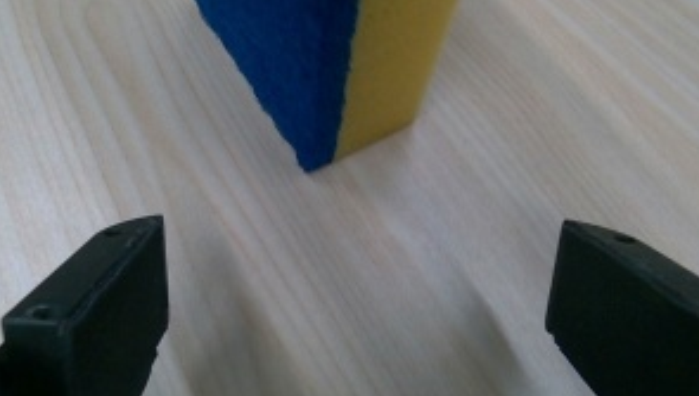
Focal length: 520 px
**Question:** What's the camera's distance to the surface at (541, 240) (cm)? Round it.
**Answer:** I'd say 13 centimetres.

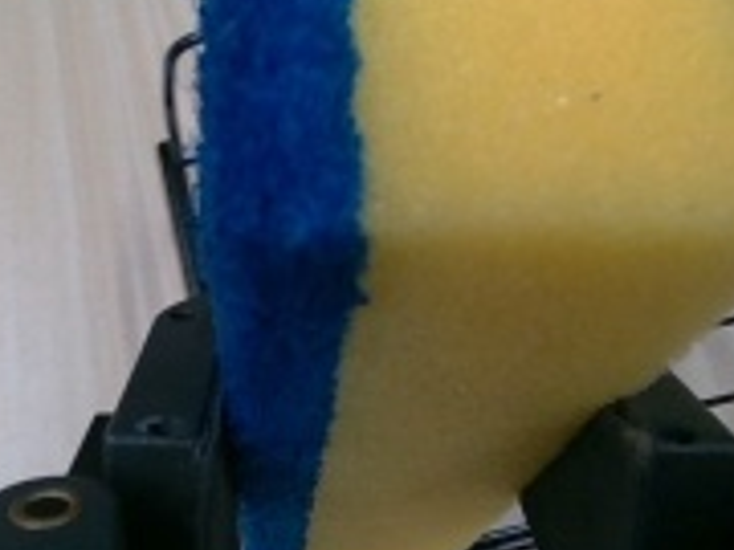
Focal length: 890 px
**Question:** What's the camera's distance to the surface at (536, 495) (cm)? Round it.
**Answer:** I'd say 9 centimetres.

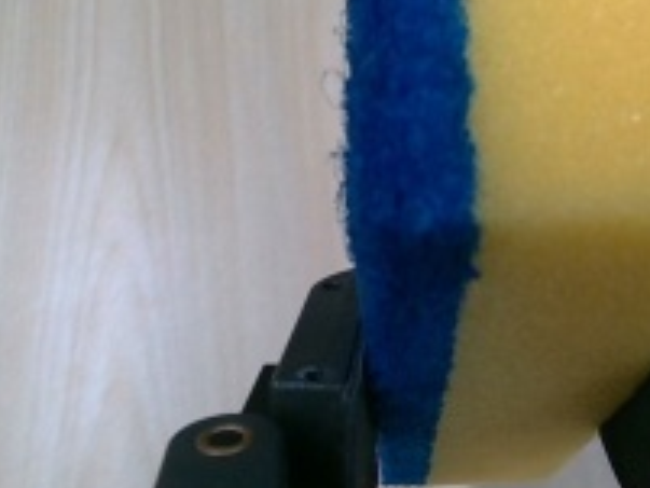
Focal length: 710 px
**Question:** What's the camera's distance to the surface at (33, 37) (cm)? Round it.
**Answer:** I'd say 27 centimetres.

